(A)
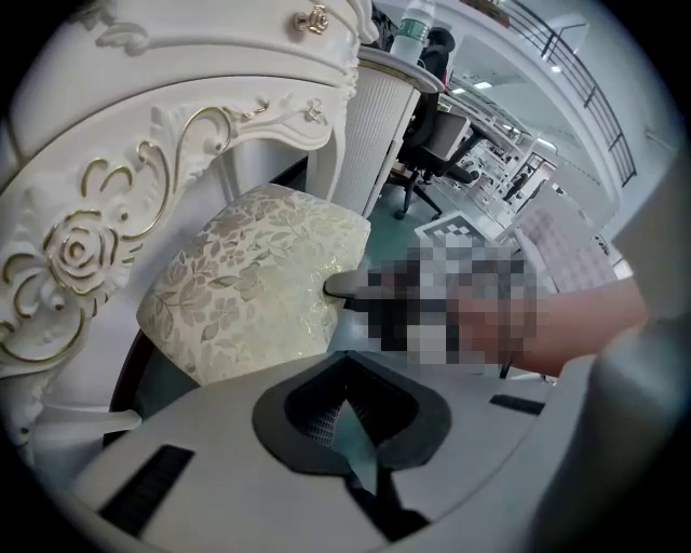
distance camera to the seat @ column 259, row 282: 18.0 centimetres
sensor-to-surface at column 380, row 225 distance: 95.9 centimetres
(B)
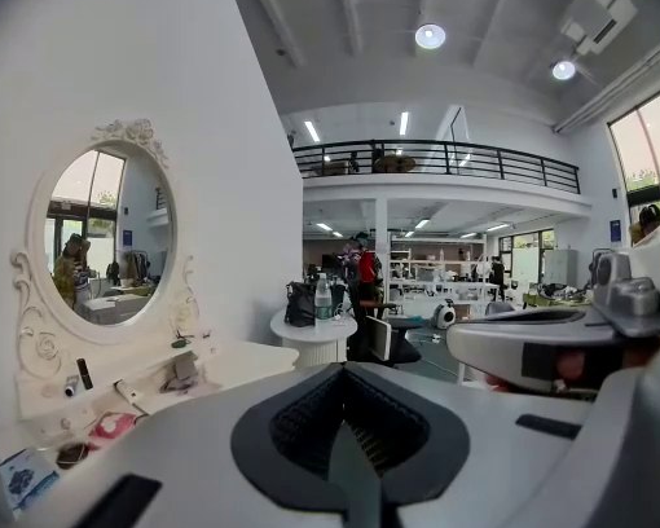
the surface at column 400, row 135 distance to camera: 498.1 centimetres
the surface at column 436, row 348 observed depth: 221.2 centimetres
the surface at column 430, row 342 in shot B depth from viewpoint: 241.8 centimetres
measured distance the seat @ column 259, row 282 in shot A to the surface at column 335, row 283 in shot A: 9.0 centimetres
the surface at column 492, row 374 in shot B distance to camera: 7.5 centimetres
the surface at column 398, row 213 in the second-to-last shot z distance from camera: 102.8 centimetres
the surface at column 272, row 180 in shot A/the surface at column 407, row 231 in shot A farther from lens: the surface at column 407, row 231 in shot A
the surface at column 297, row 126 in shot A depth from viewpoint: 15.4 centimetres
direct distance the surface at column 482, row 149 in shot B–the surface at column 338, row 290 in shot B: 449.9 centimetres
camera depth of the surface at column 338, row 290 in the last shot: 130.8 centimetres
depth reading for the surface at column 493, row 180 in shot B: 290.6 centimetres
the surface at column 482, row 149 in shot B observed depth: 314.3 centimetres
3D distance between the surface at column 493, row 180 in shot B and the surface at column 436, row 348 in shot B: 333.2 centimetres
